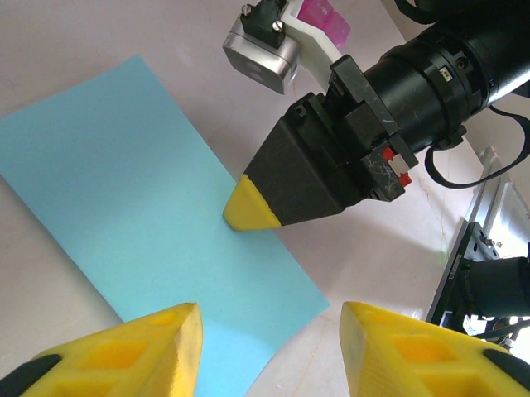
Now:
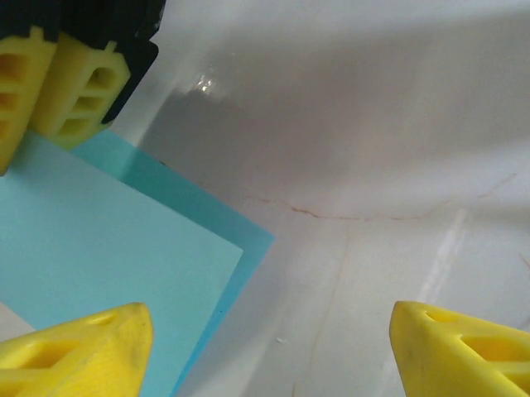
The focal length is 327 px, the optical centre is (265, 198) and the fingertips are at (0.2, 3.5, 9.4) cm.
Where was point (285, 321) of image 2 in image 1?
[284, 374]
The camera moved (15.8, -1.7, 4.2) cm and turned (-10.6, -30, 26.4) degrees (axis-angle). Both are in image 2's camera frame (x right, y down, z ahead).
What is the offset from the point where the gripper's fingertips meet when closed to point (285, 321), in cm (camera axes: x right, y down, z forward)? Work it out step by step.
Match in image 1: (284, 374)
Lens distortion: small
With the camera's turn undone = (284, 374) rotated by (10.6, 30, -26.4) degrees = (547, 263)
Parallax in x = 547 - 285 = 262 px
Pixels from centre = 547 - 265 = 282 px
Depth = (focal length · move right - pixels from centre · move ahead) / parallax = (327 · 15.8 - 282 · 4.2) / 262 = (5166.6 - 1184.4) / 262 = 3982.2 / 262 = 15.2 cm
Right of the camera = (x - centre x) · depth / focal length = (285 - 265) · 15.2 / 327 = 0.9 cm
Down from the camera = (y - centre y) · depth / focal length = (321 - 198) · 15.2 / 327 = 5.7 cm
From the fingertips = (right, down, depth) - fingertips = (0.9, 5.7, 15.2) - (0.2, 3.5, 9.4) = (0.7, 2.2, 5.8) cm
If I closed now, would that point be between the fingertips? no
